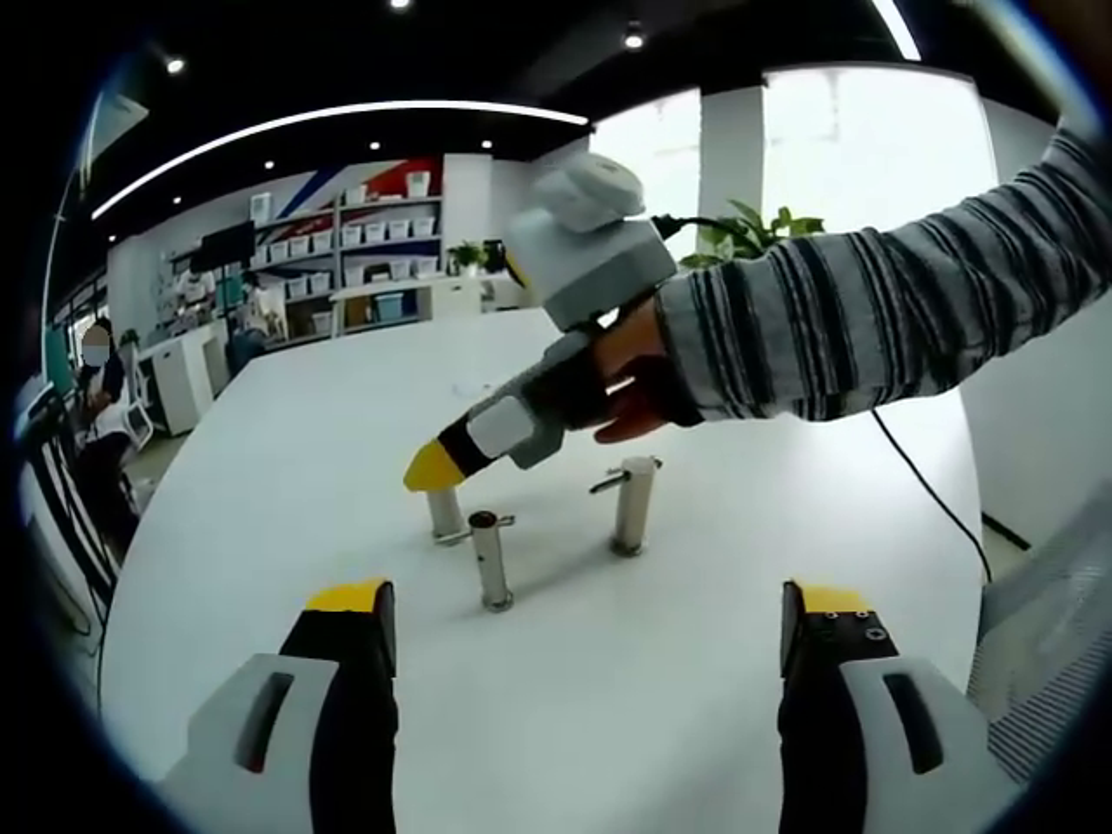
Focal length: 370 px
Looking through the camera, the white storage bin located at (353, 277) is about 381 cm away.
